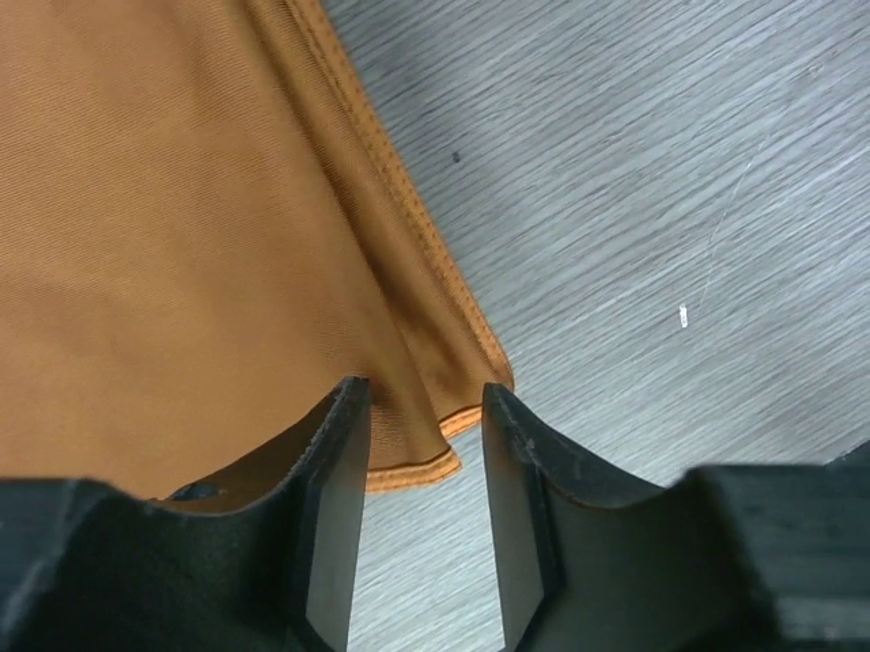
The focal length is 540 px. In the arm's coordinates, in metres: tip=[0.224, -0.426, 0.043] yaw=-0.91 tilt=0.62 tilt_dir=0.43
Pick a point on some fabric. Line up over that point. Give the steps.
Fabric: at (222, 247)
Spot straight below the gripper: (418, 380)
Gap right in the image ≈ -0.056 m
Gap up in the image ≈ 0.039 m
Image right, in the arm's axes = (cos(yaw), sin(yaw)) = (cos(-0.91), sin(-0.91)) = (0.614, -0.790)
Image up, in the arm's axes = (-sin(yaw), cos(yaw)) = (0.790, 0.614)
Move = gap right × image right + gap up × image up = -0.056 × (0.614, -0.790) + 0.039 × (0.790, 0.614) = (-0.004, 0.068) m
Goal = tip + move = (0.224, -0.426) + (-0.004, 0.068) = (0.220, -0.358) m
Length of the move = √((-0.004)² + 0.068²) = 0.068 m
Lined up before moving (within 0.02 m)? 0.068 ≥ 0.02, so no
